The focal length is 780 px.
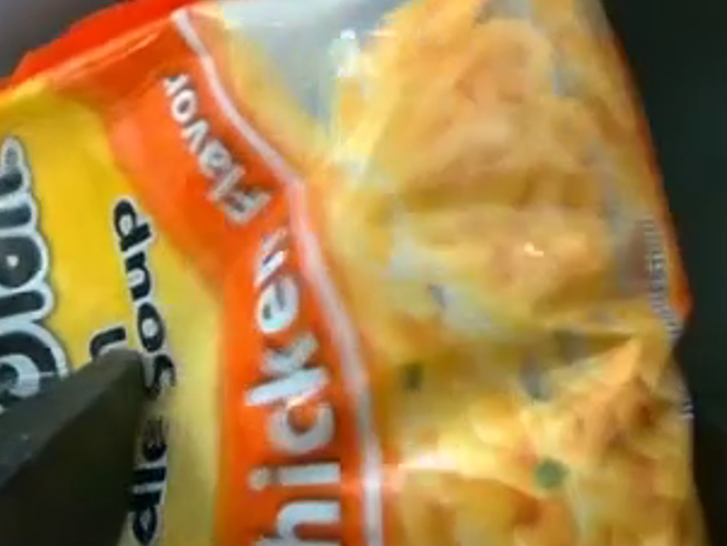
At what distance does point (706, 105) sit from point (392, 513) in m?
0.076

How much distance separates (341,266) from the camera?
82mm

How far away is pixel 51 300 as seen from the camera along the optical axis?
0.105 m

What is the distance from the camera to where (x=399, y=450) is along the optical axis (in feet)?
0.260

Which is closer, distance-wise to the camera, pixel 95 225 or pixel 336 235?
pixel 336 235

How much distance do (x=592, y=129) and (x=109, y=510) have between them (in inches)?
2.75

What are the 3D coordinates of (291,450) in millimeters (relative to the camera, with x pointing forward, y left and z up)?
(82, 8, -18)

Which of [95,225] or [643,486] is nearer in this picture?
[643,486]

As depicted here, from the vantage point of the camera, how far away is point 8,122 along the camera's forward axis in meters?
0.108

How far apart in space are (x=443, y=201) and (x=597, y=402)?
0.025 meters

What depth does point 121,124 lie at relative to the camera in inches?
4.07

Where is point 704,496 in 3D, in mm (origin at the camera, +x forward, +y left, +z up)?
(88, -37, -24)

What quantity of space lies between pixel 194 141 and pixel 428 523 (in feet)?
0.169

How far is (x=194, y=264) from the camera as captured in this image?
9.4cm

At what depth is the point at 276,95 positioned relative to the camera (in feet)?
0.292

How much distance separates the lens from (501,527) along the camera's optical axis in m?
0.076

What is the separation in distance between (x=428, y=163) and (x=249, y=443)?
0.035 m

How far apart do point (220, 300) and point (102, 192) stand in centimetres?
2.7

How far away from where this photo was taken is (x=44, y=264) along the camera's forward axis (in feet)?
0.349

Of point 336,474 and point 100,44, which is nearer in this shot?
point 336,474

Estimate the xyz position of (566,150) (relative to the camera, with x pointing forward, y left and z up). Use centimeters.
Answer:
(8.5, -2.2, 1.3)
